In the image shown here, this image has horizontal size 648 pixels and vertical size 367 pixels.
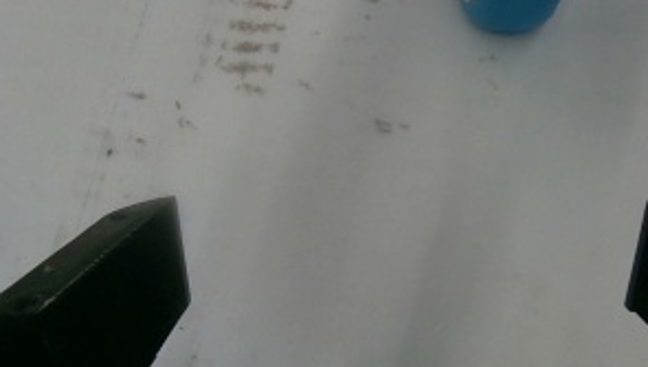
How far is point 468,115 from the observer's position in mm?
218

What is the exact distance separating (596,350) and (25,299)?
0.676 ft

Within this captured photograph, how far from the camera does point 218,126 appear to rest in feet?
0.778

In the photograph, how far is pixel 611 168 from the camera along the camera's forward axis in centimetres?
20.3

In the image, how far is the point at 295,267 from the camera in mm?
217

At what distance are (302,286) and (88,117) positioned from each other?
0.140 metres

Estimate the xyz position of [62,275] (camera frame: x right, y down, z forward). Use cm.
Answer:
(-3.8, 1.3, 7.0)

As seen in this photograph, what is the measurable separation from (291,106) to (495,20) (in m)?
0.101

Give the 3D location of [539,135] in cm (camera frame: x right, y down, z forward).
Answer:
(9.8, -2.2, 21.1)

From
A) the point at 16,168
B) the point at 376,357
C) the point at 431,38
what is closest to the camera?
the point at 376,357

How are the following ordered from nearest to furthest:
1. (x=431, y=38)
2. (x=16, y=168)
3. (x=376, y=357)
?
(x=376, y=357) < (x=431, y=38) < (x=16, y=168)

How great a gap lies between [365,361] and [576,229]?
0.109 m

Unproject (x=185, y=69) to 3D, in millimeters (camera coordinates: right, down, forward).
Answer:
(-69, -57, 246)

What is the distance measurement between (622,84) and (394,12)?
112mm

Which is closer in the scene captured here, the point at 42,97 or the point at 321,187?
the point at 321,187

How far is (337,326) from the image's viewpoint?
0.209 meters

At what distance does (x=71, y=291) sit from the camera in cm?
6.7

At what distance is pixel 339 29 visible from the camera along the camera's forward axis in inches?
9.32

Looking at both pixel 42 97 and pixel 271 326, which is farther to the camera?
pixel 42 97

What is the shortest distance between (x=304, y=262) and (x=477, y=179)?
0.087 m

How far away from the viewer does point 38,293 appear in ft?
0.217

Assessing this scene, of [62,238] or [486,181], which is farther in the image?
[62,238]

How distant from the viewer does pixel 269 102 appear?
0.235 meters
